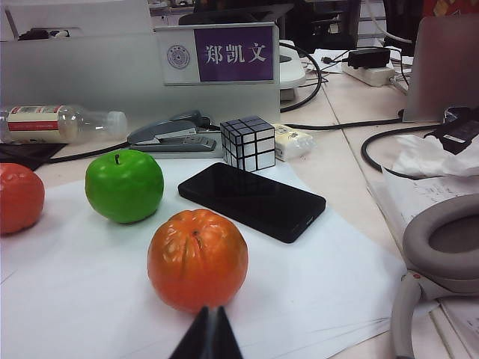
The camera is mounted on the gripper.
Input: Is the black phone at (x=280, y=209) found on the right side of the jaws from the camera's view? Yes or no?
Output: Yes.
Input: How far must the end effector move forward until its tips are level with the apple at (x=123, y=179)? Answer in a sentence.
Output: Counting only the direction the gripper points, the apple at (x=123, y=179) is ahead of the jaw tips by 22.6 centimeters.
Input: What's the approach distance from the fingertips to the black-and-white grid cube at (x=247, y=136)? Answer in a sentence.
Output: Only counting the approach direction, the black-and-white grid cube at (x=247, y=136) is forward of the fingertip plane by 33.8 centimeters.
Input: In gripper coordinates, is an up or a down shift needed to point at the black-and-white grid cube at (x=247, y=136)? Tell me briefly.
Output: Shift down.
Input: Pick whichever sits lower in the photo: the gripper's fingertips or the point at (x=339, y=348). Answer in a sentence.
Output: The point at (x=339, y=348) is lower in the photo.
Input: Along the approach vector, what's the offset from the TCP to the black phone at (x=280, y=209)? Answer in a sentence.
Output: The forward offset of the black phone at (x=280, y=209) from the gripper's fingertips along the approach axis is 23.1 centimeters.
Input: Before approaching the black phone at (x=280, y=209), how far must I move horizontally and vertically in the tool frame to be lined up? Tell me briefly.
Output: It's 4.3 centimeters right and 13.7 centimeters down.
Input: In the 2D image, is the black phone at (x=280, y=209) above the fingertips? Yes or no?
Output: Yes.
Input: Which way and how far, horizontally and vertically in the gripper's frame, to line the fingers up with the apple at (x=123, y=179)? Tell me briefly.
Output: The gripper should go 11.6 centimeters left and 9.8 centimeters down.
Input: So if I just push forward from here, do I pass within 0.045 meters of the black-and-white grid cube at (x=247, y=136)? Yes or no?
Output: No.
